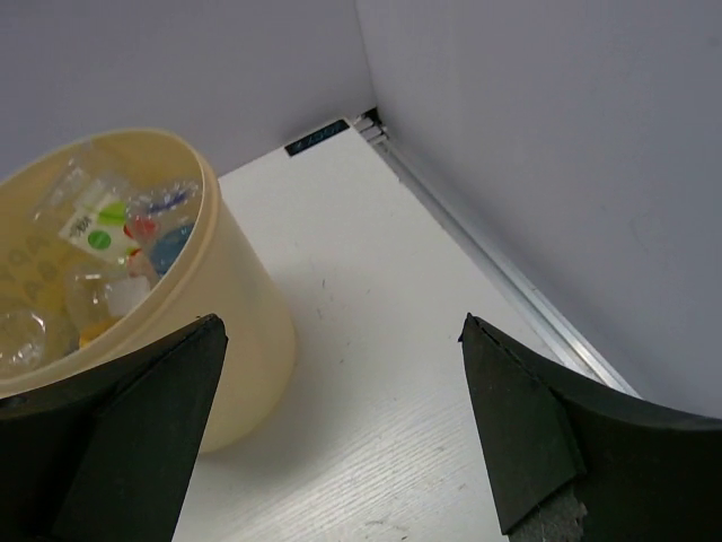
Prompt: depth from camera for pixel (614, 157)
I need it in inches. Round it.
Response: 13

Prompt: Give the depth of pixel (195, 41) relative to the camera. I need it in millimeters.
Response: 564

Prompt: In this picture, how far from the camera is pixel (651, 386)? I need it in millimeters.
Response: 414

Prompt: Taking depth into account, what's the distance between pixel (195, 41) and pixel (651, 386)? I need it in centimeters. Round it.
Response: 65

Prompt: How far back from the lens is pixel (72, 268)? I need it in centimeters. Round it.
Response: 33

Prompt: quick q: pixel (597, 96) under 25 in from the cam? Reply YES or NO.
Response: YES

